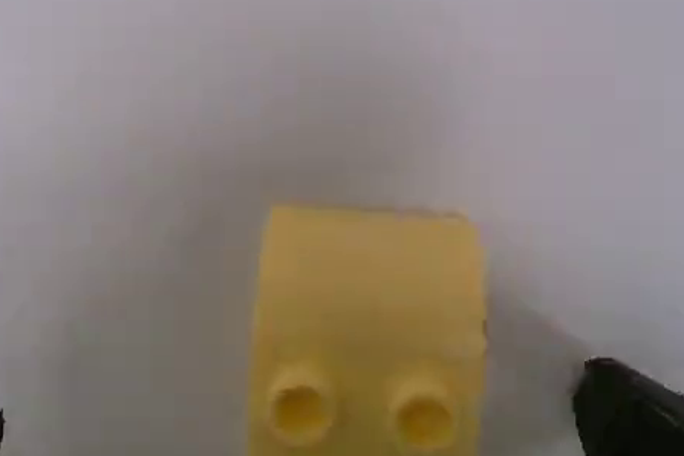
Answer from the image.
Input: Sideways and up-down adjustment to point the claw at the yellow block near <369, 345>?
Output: Depth aside, aligning with the yellow block near <369, 345> needs a move of 0.4in to the right and 0.8in up.
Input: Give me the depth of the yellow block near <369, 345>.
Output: The camera is separated from the yellow block near <369, 345> by 2.9in.
